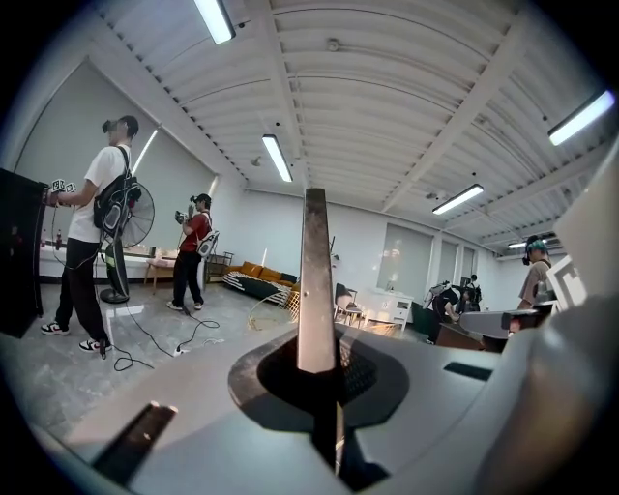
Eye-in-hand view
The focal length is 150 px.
does the point at (338, 272) exceed 22 feet in distance from the camera
(Y/N) Answer: N
Determine whether the point at (237, 255) is positioned farther from the camera than the point at (412, 138). (Y/N) Answer: Y
What's the distance from my viewpoint to the point at (395, 197) in feet? Use a full sentence. Answer: The z-distance from the camera to the point at (395, 197) is 8.9 feet.
